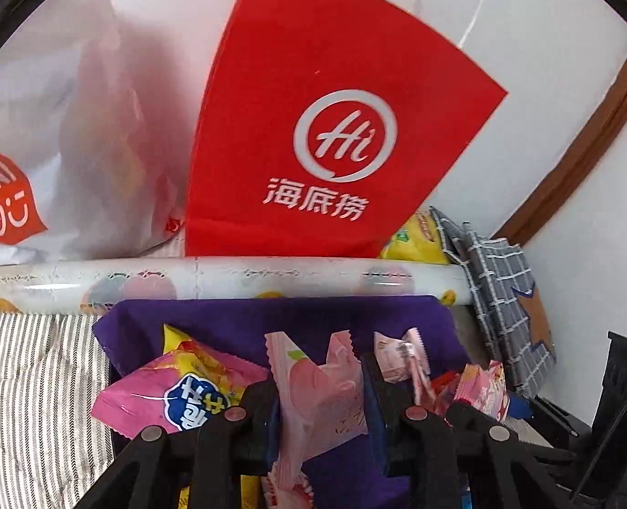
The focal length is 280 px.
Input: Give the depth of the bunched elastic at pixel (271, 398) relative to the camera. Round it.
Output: This photo doesn't show any bunched elastic.
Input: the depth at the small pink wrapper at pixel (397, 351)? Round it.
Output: Estimated at 0.25 metres.
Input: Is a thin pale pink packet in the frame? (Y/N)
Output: Y.
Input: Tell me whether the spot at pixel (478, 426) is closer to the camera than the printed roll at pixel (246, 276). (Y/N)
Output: Y.
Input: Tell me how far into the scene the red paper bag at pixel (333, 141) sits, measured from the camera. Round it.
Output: Roughly 0.21 metres from the viewpoint.
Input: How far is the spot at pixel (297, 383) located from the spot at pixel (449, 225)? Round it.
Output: About 0.42 metres, straight-line.
